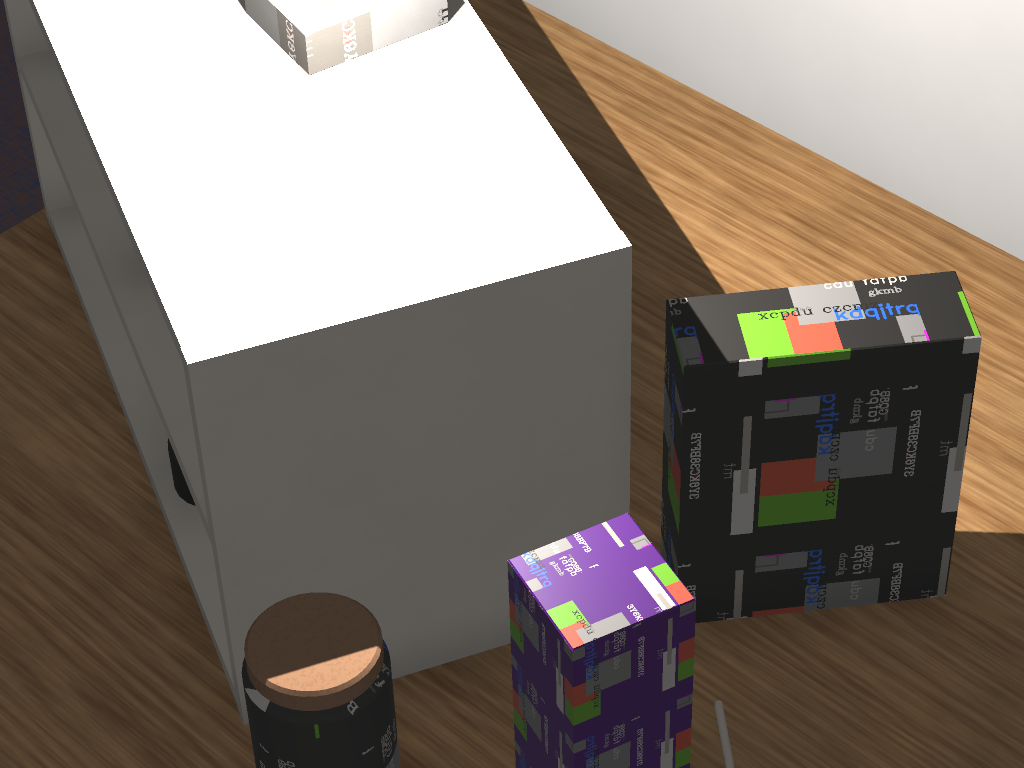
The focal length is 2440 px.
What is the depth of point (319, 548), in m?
1.327
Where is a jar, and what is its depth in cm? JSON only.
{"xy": [319, 686], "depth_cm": 122.6}
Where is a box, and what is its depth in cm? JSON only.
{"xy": [816, 443], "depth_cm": 135.5}
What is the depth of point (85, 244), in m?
1.700
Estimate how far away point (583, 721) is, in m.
1.206
